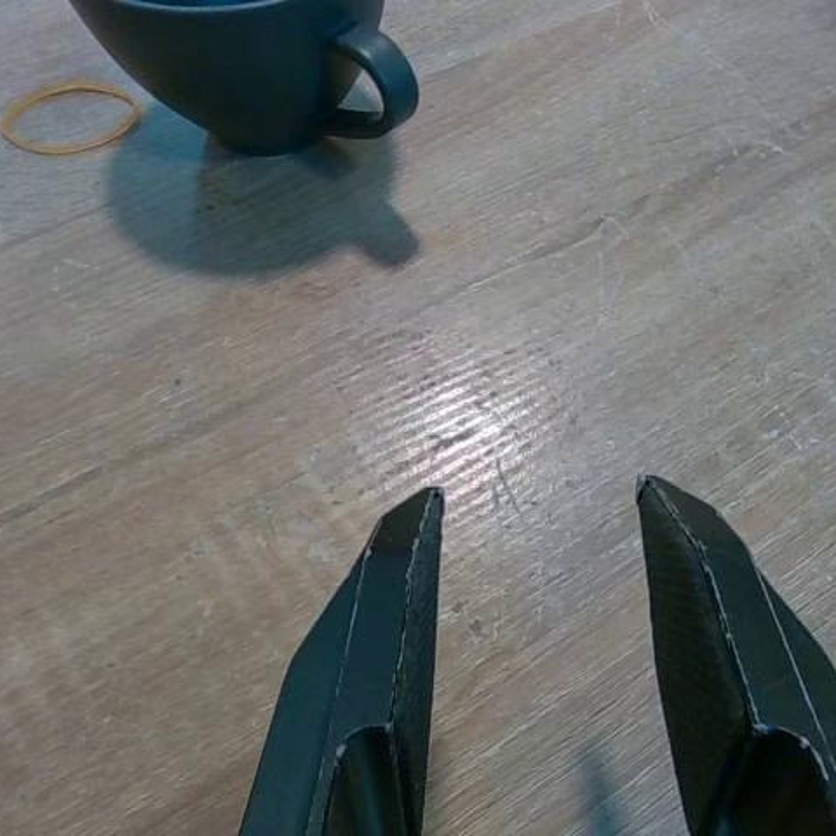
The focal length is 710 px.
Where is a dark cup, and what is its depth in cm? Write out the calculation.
Position in the image: (248, 61)
Edges: (131, 77), (415, 77)
Size in the image = 415 - 131 = 284 px
Physical size ~ 8.3 cm
Distance from the camera = focal length * physical size / size in the image = 710 * 8.3 / 284 = 20.8 cm
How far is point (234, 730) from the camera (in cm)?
15.4
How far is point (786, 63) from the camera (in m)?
0.266
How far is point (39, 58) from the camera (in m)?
0.258
